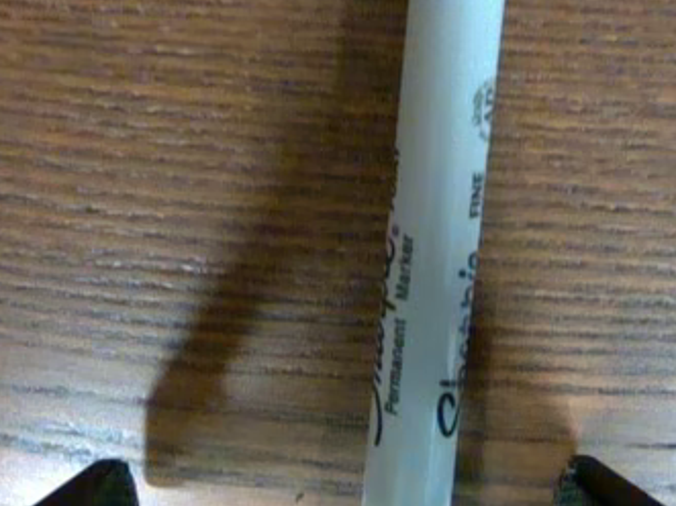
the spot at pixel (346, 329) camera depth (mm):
94
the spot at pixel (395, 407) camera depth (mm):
84
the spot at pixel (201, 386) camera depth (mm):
99
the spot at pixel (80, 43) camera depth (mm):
89
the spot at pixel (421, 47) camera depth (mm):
77
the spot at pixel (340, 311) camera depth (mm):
94
